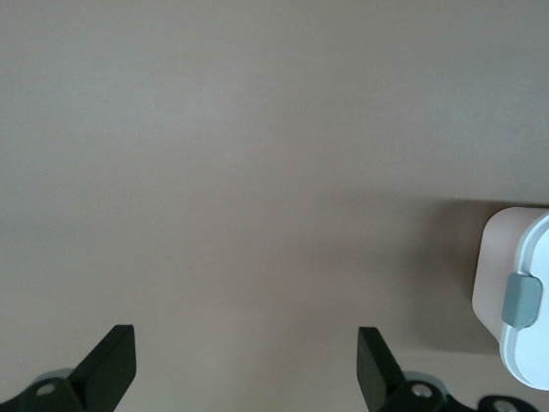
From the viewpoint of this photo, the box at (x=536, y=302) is 452 millimetres away.
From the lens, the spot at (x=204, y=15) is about 557 millimetres away.
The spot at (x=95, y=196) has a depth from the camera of 605 millimetres.
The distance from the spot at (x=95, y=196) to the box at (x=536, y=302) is 635 millimetres.
